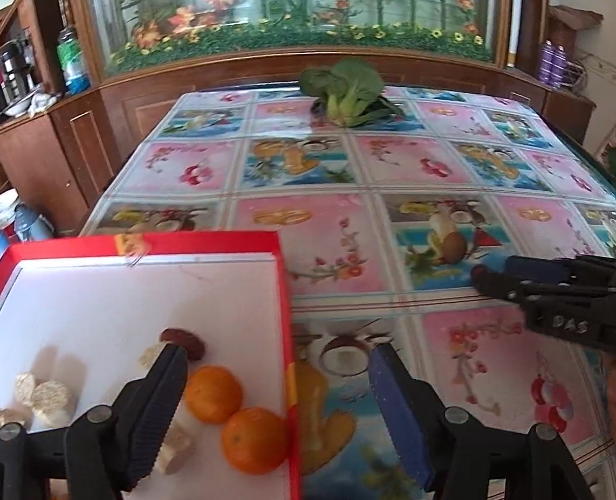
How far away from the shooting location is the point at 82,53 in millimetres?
941

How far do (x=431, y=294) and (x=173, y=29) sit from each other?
1.34 m

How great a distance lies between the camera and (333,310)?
23.1cm

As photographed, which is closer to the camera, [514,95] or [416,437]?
[416,437]

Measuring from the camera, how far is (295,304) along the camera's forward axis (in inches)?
9.22

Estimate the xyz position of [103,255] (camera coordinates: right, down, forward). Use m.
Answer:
(-0.171, 0.003, 0.241)

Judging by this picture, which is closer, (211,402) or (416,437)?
(416,437)

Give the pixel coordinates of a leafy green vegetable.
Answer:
(348, 91)

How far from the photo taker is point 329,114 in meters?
0.45

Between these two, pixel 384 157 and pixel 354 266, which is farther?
pixel 384 157

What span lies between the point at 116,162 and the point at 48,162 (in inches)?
12.93

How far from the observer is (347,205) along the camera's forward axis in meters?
0.32

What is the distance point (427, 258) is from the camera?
26.8 cm

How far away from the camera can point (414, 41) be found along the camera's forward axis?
1.17 m

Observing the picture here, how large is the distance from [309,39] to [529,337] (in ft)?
4.30

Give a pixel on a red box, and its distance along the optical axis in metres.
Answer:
(282,321), 0.202 metres

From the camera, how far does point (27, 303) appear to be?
0.20 m

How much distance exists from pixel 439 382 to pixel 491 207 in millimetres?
223

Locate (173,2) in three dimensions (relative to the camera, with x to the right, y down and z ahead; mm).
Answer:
(-491, -982, 949)
